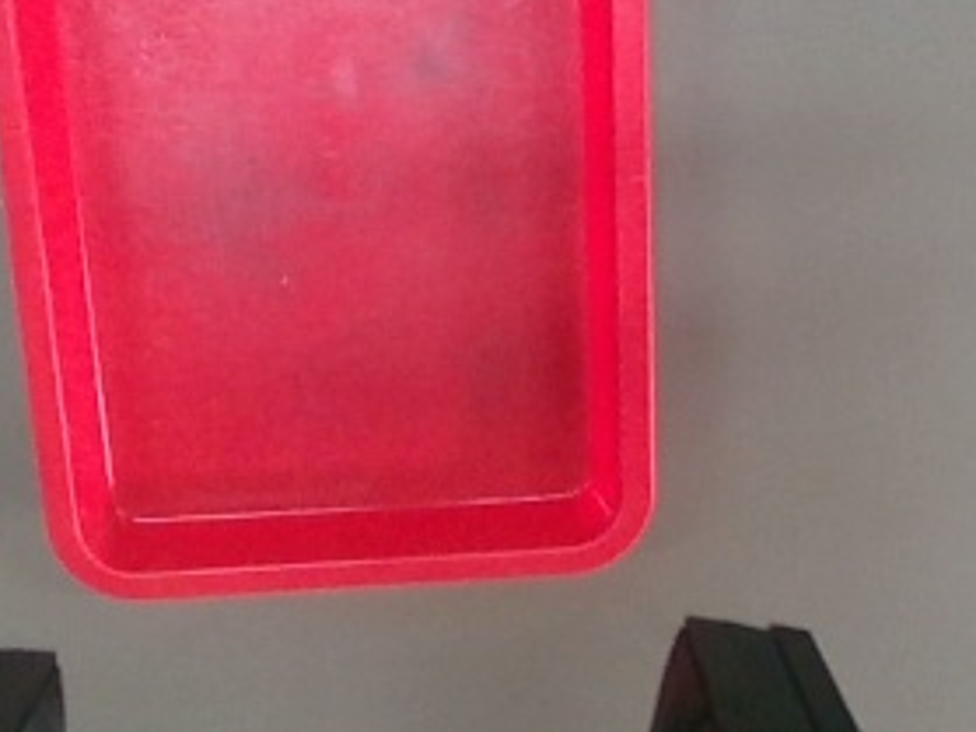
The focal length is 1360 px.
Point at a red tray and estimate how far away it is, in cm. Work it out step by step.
Location: (320, 68)
Opposite edges: (8, 208), (647, 177)
Apparent size = √((647 − 8)² + (208 − 177)²) = 640 px
Physical size ≈ 26.4 cm
Depth = focal length × physical size ÷ apparent size = 1360 × 26.4 ÷ 640 = 56.1 cm
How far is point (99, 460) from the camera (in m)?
0.599
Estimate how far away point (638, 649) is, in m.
0.639
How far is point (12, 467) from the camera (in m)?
0.609
